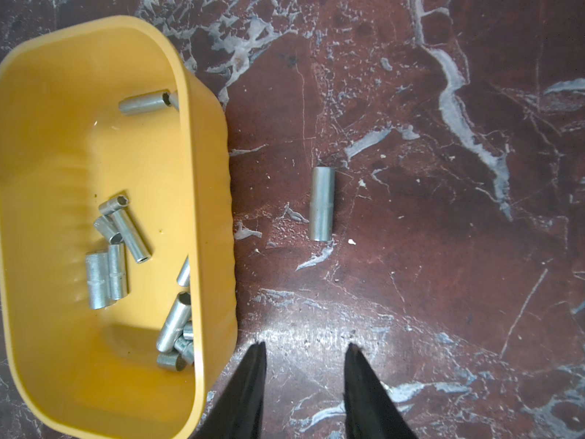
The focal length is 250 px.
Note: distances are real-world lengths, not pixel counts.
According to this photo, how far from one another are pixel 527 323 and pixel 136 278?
0.305 metres

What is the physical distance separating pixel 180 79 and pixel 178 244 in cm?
12.9

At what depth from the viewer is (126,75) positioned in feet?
0.636

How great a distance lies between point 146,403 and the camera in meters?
0.190

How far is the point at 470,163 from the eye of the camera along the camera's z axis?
0.511 feet

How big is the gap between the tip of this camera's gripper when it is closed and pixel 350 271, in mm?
95

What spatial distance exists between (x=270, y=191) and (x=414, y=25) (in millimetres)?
145

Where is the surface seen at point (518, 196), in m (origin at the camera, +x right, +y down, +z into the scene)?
(0.143, -0.014, 0.149)

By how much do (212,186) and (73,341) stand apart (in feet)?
0.610

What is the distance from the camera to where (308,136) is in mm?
184

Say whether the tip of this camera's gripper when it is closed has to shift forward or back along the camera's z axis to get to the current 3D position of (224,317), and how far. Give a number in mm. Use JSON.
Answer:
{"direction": "forward", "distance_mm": 79}

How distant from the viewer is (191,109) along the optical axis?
0.451ft

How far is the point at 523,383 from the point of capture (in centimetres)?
15.6

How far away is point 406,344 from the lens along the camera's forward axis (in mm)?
174

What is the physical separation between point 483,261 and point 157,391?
0.256m

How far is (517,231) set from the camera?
0.151 m

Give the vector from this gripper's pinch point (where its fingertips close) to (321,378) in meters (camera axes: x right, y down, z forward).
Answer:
(0.019, 0.066, 0.098)

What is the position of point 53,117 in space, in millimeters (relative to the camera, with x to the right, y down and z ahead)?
(-191, -76, 204)

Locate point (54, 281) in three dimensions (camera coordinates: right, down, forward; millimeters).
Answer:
(-194, 47, 210)

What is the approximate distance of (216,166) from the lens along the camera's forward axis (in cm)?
17.0

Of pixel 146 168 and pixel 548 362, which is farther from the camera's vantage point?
pixel 146 168

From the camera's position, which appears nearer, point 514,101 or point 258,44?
point 514,101

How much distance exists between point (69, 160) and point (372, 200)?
0.839 feet

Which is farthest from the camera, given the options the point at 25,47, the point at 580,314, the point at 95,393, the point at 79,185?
the point at 79,185

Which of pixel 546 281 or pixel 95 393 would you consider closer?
pixel 546 281

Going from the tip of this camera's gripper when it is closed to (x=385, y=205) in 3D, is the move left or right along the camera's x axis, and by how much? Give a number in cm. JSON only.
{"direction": "right", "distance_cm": 6.2}

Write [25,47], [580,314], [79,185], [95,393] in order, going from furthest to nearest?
[79,185]
[95,393]
[25,47]
[580,314]
